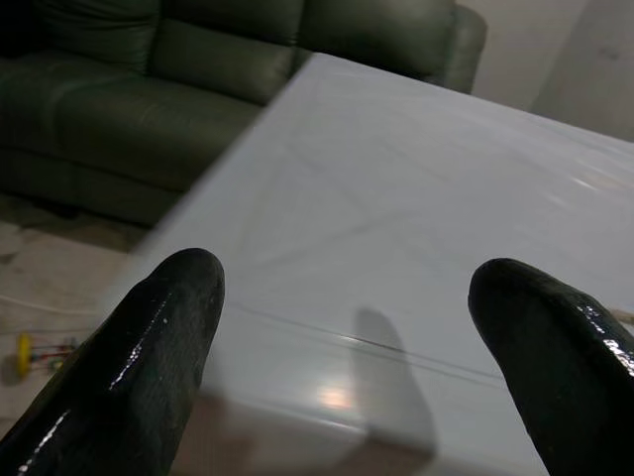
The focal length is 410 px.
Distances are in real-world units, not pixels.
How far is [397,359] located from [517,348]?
0.06m

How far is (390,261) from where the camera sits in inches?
7.78

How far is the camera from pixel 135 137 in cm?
102.5

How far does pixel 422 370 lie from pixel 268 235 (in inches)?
3.54

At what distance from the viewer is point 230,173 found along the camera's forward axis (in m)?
0.23

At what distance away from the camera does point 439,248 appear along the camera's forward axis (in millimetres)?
222

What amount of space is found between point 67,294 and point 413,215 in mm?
1070

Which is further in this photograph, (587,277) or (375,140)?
(375,140)

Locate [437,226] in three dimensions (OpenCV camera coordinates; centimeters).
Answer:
(7.2, -0.6, 24.6)

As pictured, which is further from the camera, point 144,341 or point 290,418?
point 290,418

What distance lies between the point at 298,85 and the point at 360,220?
317 millimetres

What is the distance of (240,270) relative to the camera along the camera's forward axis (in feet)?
0.53

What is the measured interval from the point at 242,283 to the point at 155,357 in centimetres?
9.2

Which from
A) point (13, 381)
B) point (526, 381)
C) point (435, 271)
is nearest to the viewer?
point (526, 381)

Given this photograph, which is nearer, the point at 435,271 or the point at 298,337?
the point at 298,337

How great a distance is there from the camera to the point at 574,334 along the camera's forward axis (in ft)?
0.22

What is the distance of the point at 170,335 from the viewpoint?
69mm

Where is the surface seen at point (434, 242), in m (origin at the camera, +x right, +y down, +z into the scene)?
(0.064, 0.004, 0.226)

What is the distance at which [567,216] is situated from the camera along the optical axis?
33.0cm

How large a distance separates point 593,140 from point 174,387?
2.848 ft

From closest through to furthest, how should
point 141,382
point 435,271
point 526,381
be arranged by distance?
point 141,382 → point 526,381 → point 435,271

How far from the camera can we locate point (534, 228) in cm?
28.6

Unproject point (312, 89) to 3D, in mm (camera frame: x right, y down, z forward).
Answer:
(-10, -179, 490)
